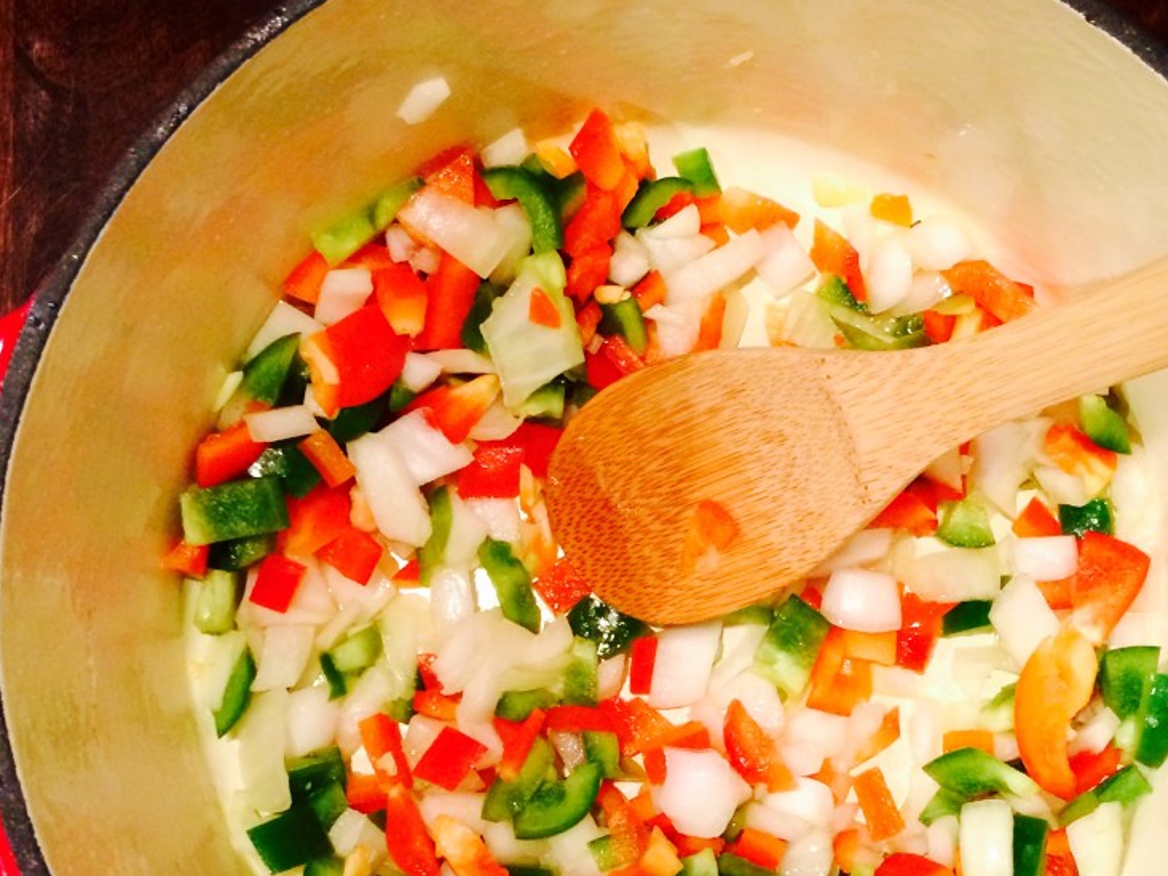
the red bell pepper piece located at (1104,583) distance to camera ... 43 centimeters.
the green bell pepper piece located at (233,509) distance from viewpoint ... 41 centimeters.
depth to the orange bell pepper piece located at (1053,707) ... 42 centimeters.
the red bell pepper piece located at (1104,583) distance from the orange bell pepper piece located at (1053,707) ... 3 centimeters.
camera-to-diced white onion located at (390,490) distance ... 42 centimeters.
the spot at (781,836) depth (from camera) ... 42 centimeters.
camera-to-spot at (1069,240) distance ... 42 centimeters.
